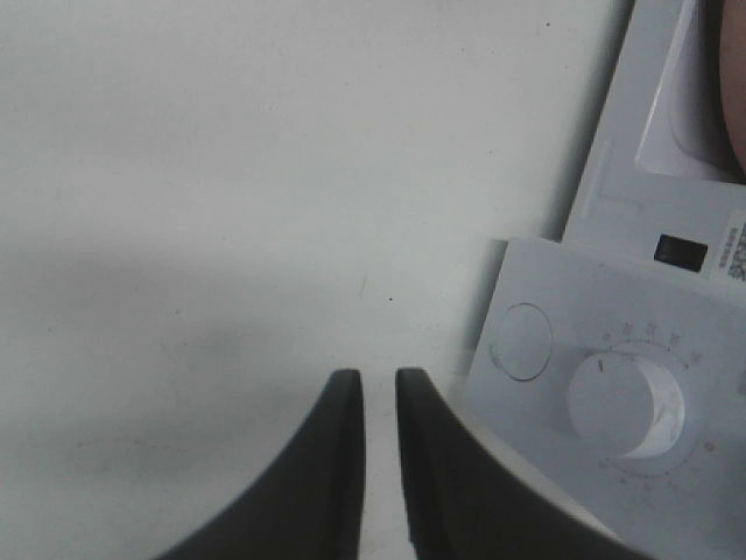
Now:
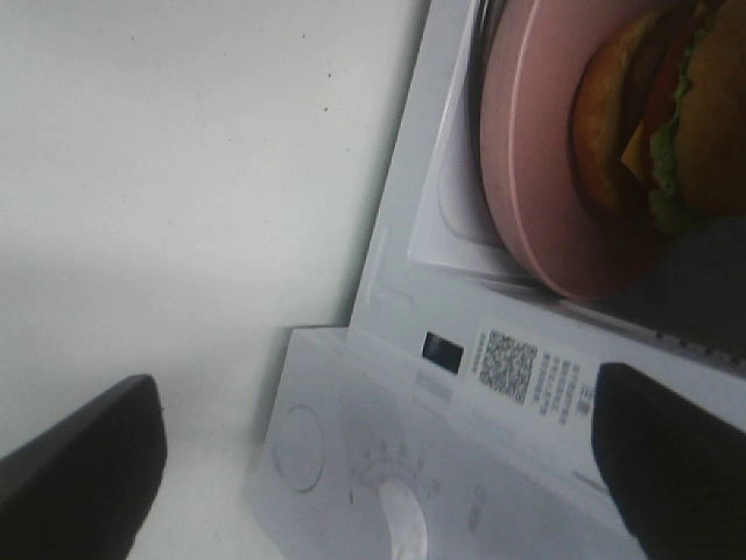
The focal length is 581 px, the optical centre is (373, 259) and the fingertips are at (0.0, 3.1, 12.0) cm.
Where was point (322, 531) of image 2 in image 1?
[551, 413]
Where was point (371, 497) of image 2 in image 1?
[625, 363]
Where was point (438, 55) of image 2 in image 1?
out of view
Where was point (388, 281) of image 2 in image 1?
[611, 192]
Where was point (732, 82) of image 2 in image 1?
out of view
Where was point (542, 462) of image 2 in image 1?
out of view
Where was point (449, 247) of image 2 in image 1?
[679, 161]
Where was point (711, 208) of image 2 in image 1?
out of view
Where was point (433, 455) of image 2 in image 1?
[690, 329]
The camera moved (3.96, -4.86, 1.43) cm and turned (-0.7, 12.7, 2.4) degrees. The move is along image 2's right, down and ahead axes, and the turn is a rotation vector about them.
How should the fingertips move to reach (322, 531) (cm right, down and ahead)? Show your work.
Match in image 1: (551, 413)
Lens distortion: small
With the camera's turn undone = (551, 413) rotated by (0.7, -12.7, -2.4) degrees = (423, 394)
Parallax in y = 394 - 531 = -137 px
Pixels from centre = 394 - 259 = 135 px
Depth = (focal length × move down - pixels from centre × move ahead) / parallax = (581 × (-4.86) - 135 × 1.43) / (-137) = (-2823.66 - 193.05) / (-137) = -3016.71 / (-137) = 22.0 cm
Right of the camera = (x - centre x) × depth / focal length = (322 - 373) × 22.0 / 581 = -1.9 cm
Down from the camera = (y - centre y) × depth / focal length = (531 - 259) × 22.0 / 581 = 10.3 cm
From the fingertips = (right, down, depth) - fingertips = (-1.9, 10.3, 22.0) - (0.0, 3.1, 12.0) = (-1.9, 7.2, 10.0) cm
Is that point where the fingertips would close? no
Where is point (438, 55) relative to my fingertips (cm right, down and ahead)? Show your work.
Match in image 1: out of view, so can't triangulate
Estimated depth ≈ 27.3 cm
Right of the camera = (x - centre x) × depth / focal length = (438 - 373) × 27.3 / 581 = 3.1 cm
Down from the camera = (y - centre y) × depth / focal length = (55 - 259) × 27.3 / 581 = -9.6 cm
From the fingertips = (right, down, depth) - fingertips = (3.1, -9.6, 27.3) - (0.0, 3.1, 12.0) = (3.1, -12.7, 15.3) cm
Is that point where the fingertips would close? no
